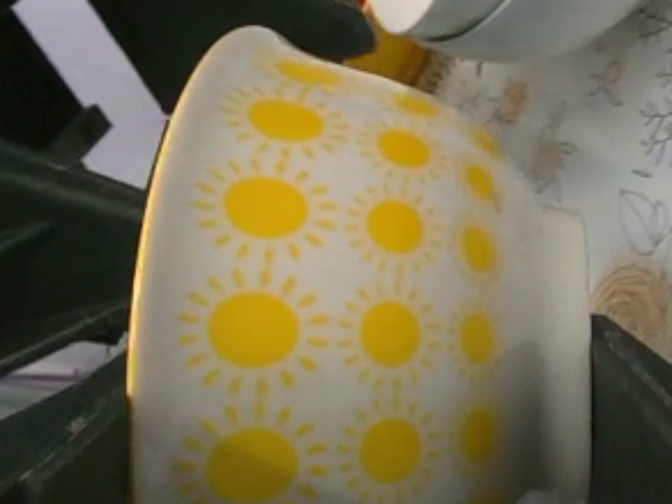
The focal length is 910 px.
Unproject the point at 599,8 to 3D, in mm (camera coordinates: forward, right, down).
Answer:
(250, 75, -70)

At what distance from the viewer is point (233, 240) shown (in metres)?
0.113

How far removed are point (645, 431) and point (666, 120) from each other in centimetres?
18.6

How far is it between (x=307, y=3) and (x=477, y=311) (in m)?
0.136

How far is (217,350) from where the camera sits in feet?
0.357

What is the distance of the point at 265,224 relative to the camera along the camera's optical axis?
11.5 cm

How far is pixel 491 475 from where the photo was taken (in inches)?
4.59

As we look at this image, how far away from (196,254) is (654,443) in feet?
0.191

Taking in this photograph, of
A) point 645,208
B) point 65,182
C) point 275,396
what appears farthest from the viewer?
point 645,208

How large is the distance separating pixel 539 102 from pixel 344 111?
0.220 m

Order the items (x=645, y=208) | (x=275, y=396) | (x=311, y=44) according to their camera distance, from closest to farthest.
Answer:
(x=275, y=396) → (x=311, y=44) → (x=645, y=208)

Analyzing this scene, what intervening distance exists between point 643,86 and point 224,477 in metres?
0.222

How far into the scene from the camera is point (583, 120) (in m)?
0.306

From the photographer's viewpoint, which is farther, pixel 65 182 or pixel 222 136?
pixel 65 182

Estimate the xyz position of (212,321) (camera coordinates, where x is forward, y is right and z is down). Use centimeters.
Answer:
(11.0, -1.5, 0.8)

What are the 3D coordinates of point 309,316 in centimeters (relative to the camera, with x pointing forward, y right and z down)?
(11.1, -0.3, 0.8)

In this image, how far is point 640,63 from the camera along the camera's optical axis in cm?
28.4

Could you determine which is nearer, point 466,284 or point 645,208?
point 466,284

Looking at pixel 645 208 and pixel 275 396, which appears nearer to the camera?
pixel 275 396

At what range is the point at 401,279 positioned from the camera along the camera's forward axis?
0.114 metres

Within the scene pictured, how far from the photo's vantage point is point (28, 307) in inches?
7.47

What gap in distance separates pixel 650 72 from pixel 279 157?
0.197m

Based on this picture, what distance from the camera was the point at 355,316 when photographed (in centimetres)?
11.2
